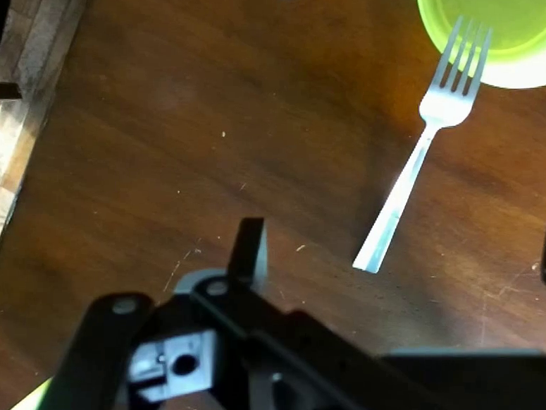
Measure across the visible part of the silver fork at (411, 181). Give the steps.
Physical span ≈ 18.3 cm
Endpoints: (373, 272), (480, 24)
Span in pixels = √((480 − 373)² + (272 − 24)²) = 270 px
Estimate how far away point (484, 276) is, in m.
0.371
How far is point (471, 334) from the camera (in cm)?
38.3
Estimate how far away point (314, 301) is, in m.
0.385
